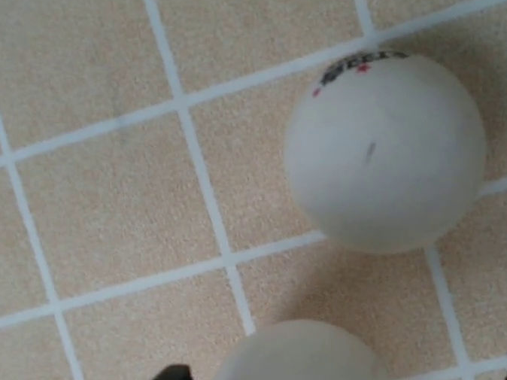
Q1. What's the minimum gripper opening that fits around the ball near (386,147)? Answer in a sentence.
A1. For the ball near (386,147), the width is 1.5 inches.

